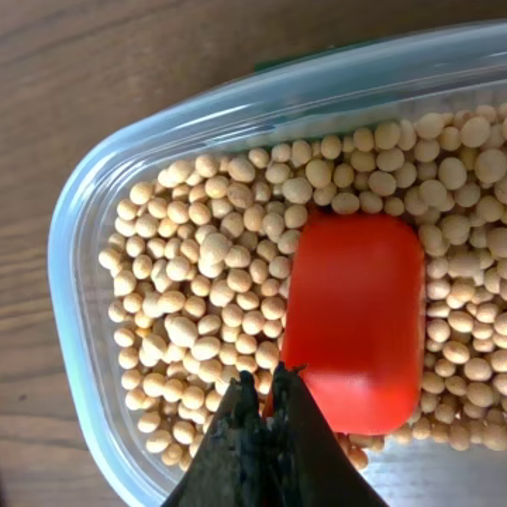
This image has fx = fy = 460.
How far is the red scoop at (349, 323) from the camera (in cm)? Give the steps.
Real span ≈ 3.3 cm
Edge pixels: (286, 319), (423, 328)
Span in the image = √((423 − 286)² + (328 − 319)²) = 137 px
Depth = focal length × real span / span in the image = 460 × 3.3 / 137 = 11.1 cm
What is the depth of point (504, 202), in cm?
11.2
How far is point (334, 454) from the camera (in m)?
0.07
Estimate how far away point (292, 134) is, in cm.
11.7
